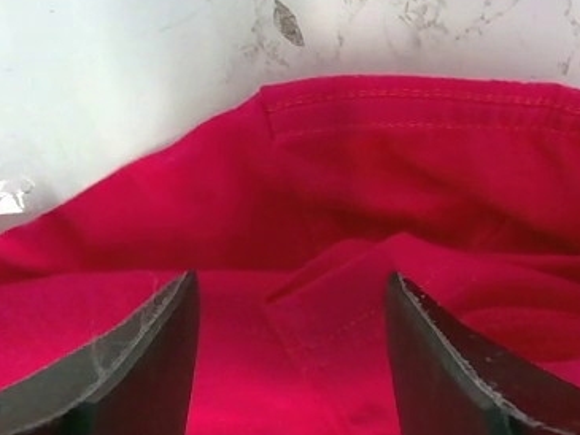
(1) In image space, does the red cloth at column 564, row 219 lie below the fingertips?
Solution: No.
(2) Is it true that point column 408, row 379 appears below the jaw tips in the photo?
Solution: Yes.
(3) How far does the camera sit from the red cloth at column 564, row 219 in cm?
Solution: It's about 16.9 cm away.
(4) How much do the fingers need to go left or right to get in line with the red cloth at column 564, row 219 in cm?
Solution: For the red cloth at column 564, row 219: 7.5 cm right.
